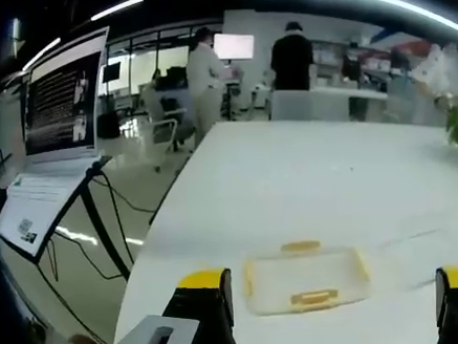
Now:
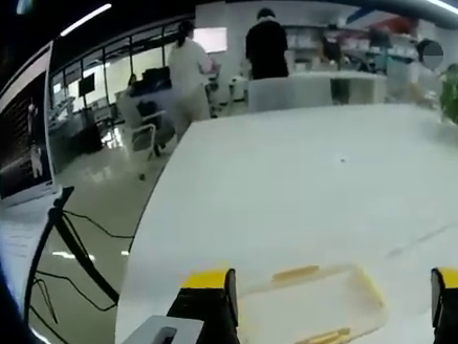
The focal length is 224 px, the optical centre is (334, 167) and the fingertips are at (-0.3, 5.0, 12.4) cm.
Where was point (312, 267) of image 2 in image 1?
[314, 243]
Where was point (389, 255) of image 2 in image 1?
[382, 244]
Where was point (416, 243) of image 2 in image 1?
[407, 239]
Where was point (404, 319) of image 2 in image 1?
[388, 294]
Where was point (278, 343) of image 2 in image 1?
[276, 301]
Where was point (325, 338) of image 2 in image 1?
[316, 295]
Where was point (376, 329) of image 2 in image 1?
[363, 300]
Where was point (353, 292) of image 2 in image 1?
[347, 268]
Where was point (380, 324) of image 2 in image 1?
[367, 296]
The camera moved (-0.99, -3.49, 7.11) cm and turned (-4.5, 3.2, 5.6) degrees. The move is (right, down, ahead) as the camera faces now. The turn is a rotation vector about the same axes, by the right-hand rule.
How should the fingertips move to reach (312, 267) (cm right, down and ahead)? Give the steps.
In image 1: (314, 243)
Lens distortion: too large to triangulate
Depth ≈ 28.1 cm
Right of the camera ≈ -2.9 cm
Down from the camera ≈ 13.7 cm
From the fingertips = (right, down, depth) − fingertips = (-2.9, 13.7, 28.1) − (-0.3, 5.0, 12.4) = (-2.6, 8.7, 15.7) cm
Is that point where the fingertips would close? no
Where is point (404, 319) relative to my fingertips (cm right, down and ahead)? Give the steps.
In image 1: (388, 294)
Lens distortion: too large to triangulate
Depth ≈ 21.8 cm
Right of the camera ≈ 8.5 cm
Down from the camera ≈ 18.7 cm
From the fingertips = (right, down, depth) − fingertips = (8.5, 18.7, 21.8) − (-0.3, 5.0, 12.4) = (8.8, 13.7, 9.4) cm
Is that point where the fingertips would close? no
